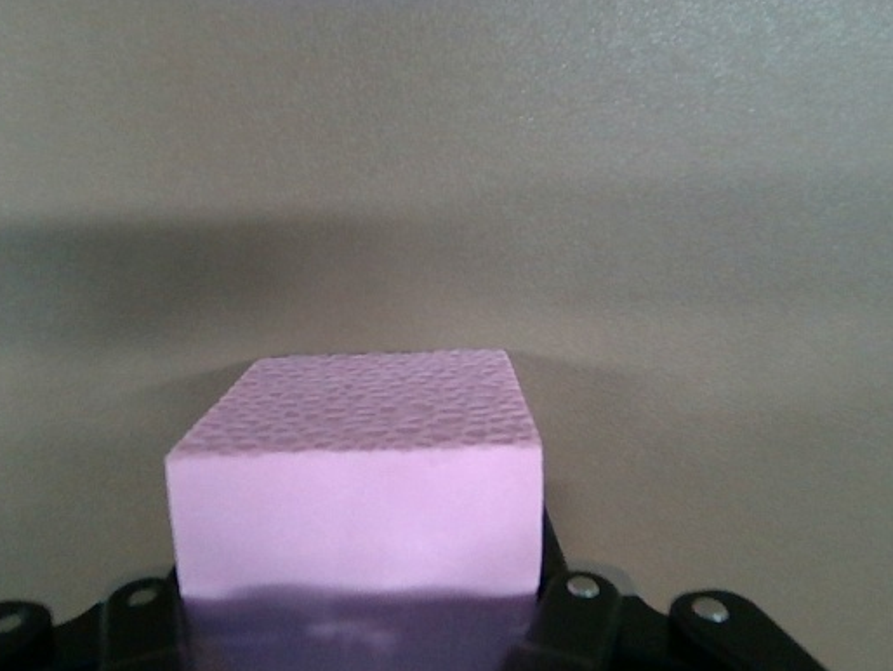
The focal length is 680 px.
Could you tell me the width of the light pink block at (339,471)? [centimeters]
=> 5.8 centimeters.
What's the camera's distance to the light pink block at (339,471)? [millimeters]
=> 104 millimeters.
